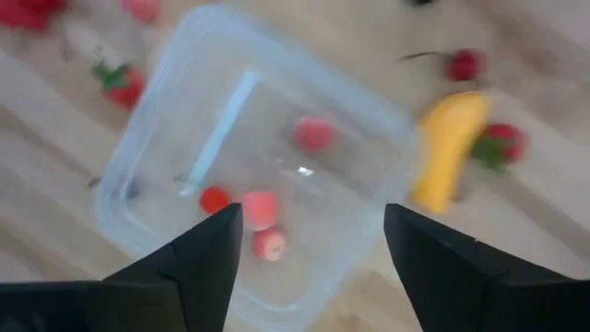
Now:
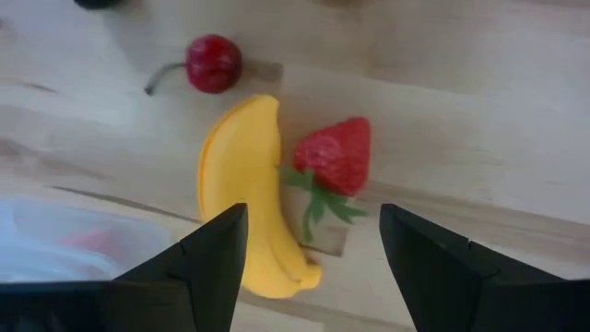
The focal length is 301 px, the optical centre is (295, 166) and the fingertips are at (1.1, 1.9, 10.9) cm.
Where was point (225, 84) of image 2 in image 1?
[461, 78]
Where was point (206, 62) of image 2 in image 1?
[458, 64]
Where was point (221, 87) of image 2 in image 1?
[458, 79]
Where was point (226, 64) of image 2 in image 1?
[468, 69]
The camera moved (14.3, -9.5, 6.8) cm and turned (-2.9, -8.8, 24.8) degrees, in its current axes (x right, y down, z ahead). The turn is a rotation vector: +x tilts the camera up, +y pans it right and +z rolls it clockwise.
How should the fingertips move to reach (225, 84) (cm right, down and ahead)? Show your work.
In image 1: (461, 78)
Lens distortion: small
With the camera's turn undone = (461, 78) rotated by (2.9, 8.8, -24.8) degrees = (466, -27)
Shift in x = 466 - 225 = 241 px
Pixels from centre = 466 - 295 = 171 px
Depth = (focal length * move right - pixels from centre * move ahead) / shift = (301 * 14.3 - 171 * 6.8) / 241 = (4304.3 - 1162.8) / 241 = 3141.5 / 241 = 13.0 cm
Right of the camera = (x - centre x) * depth / focal length = (225 - 295) * 13.0 / 301 = -3.0 cm
Down from the camera = (y - centre y) * depth / focal length = (84 - 166) * 13.0 / 301 = -3.5 cm
From the fingertips = (right, down, depth) - fingertips = (-3.0, -3.5, 13.0) - (1.1, 1.9, 10.9) = (-4.1, -5.4, 2.1) cm
Between the fingers? no
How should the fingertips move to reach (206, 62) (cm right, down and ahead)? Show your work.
In image 1: (458, 64)
Lens distortion: small
With the camera's turn undone = (458, 64) rotated by (2.9, 8.8, -24.8) degrees = (456, -40)
Shift in x = 456 - 206 = 250 px
Pixels from centre = 456 - 295 = 161 px
Depth = (focal length * move right - pixels from centre * move ahead) / shift = (301 * 14.3 - 161 * 6.8) / 250 = (4304.3 - 1094.8) / 250 = 3209.5 / 250 = 12.8 cm
Right of the camera = (x - centre x) * depth / focal length = (206 - 295) * 12.8 / 301 = -3.8 cm
Down from the camera = (y - centre y) * depth / focal length = (62 - 166) * 12.8 / 301 = -4.4 cm
From the fingertips = (right, down, depth) - fingertips = (-3.8, -4.4, 12.8) - (1.1, 1.9, 10.9) = (-4.9, -6.3, 1.9) cm
Between the fingers? no
